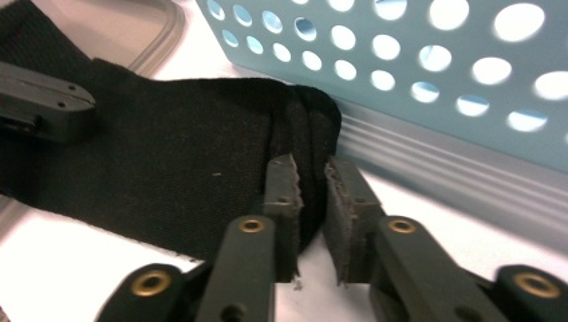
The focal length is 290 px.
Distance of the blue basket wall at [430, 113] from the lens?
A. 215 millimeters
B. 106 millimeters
B. 106 millimeters
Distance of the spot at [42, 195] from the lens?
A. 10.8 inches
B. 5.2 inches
B. 5.2 inches
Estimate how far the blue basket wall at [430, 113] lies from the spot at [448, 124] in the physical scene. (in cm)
0.7 centimeters
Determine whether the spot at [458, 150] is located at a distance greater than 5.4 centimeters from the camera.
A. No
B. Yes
B. Yes
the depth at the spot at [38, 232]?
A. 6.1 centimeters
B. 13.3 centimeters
B. 13.3 centimeters
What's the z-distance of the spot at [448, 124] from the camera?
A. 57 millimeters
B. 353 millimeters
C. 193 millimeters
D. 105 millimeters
D. 105 millimeters
